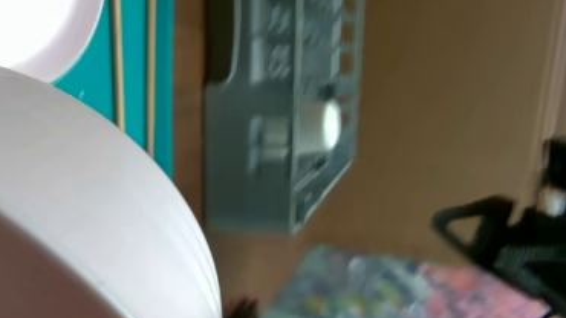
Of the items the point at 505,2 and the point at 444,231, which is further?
the point at 505,2

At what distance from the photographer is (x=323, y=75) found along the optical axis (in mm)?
976

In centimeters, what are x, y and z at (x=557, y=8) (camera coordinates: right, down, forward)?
(48.6, -26.9, 96.1)

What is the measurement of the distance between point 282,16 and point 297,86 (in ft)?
0.238

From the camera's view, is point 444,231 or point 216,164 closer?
point 444,231

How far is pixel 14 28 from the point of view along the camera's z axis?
0.880 feet

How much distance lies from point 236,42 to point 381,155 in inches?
23.52

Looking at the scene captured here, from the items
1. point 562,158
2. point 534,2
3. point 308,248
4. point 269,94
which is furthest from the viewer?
point 308,248

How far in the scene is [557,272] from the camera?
14.11 inches

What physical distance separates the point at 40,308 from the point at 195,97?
427mm

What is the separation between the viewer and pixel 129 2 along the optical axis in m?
0.386

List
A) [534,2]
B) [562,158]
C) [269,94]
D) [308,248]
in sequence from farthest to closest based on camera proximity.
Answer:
1. [308,248]
2. [534,2]
3. [269,94]
4. [562,158]

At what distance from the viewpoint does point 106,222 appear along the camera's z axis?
6.0 cm

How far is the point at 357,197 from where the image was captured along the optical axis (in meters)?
1.081

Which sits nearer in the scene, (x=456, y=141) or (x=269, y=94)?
(x=269, y=94)

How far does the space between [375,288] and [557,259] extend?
2.912 ft

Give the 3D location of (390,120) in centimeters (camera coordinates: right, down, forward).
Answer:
(21.4, -7.8, 104.3)

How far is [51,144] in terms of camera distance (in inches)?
2.55

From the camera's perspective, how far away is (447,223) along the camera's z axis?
0.418 m

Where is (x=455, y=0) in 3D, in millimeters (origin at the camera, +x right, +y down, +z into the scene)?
(319, -297, 990)

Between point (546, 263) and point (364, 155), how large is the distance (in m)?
0.712

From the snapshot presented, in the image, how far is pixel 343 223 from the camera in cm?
109.6

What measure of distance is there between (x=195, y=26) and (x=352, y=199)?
2.172ft
